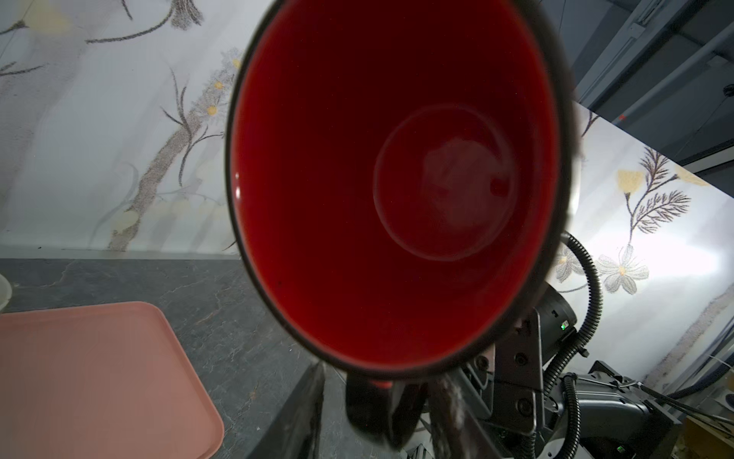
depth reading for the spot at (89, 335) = 0.359 m
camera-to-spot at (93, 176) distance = 0.428 m
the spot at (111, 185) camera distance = 0.455 m
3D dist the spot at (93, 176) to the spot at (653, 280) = 1.162 m
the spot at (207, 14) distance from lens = 0.414 m
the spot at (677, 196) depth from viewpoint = 0.608 m
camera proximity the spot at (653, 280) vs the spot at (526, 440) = the spot at (526, 440)
